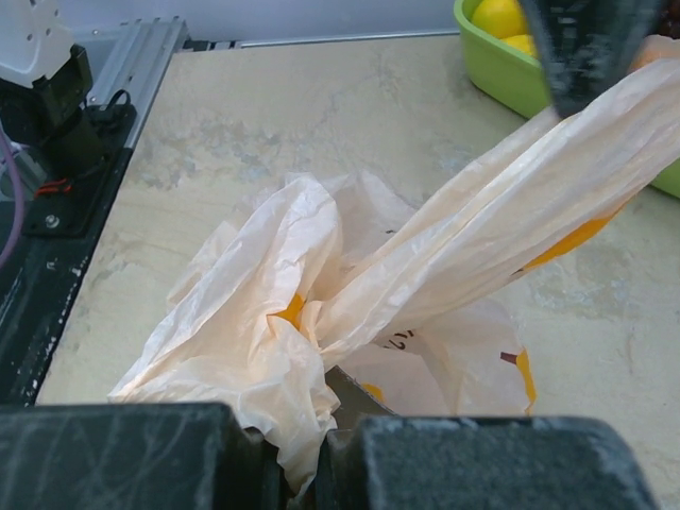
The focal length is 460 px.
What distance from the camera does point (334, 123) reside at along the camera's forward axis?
52.1 centimetres

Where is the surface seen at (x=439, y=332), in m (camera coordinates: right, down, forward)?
(0.046, 0.036, 0.219)

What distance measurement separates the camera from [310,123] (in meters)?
0.52

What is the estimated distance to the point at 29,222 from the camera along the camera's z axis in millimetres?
452

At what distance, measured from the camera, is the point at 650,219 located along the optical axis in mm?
426

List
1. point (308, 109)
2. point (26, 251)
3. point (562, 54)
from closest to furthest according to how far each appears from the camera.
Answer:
point (562, 54), point (26, 251), point (308, 109)

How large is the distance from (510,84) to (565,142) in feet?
1.37

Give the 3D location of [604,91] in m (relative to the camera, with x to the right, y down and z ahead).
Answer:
(0.055, -0.034, 0.101)

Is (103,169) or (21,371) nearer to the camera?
(21,371)

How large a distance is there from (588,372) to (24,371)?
454 millimetres

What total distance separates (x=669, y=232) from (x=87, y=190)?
55.7 cm

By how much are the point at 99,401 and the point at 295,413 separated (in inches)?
13.45

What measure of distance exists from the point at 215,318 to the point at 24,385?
0.36 m

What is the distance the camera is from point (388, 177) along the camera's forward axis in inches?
18.56

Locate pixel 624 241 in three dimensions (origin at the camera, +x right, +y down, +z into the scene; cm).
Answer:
(24.3, -1.1, 41.4)

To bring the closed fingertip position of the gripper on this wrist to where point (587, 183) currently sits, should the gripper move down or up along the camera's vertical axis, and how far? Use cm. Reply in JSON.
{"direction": "up", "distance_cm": 4.4}

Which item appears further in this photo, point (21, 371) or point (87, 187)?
point (87, 187)

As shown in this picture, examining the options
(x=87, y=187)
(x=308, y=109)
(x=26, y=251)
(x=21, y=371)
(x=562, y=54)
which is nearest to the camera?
(x=562, y=54)

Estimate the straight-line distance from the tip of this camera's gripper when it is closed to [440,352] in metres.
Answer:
0.09

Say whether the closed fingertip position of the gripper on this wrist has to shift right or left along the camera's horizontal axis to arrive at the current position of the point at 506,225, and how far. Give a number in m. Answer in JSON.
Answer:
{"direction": "right", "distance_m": 0.052}

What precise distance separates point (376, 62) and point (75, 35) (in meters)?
0.46

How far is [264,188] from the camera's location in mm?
471

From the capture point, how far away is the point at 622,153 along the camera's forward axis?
0.350 feet

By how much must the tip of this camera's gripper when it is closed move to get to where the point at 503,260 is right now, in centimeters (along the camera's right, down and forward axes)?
(5.3, -2.7, -3.1)

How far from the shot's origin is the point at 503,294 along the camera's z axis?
0.39 m

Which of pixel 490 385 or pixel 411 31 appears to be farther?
pixel 411 31

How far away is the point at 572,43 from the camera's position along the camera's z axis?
0.344ft
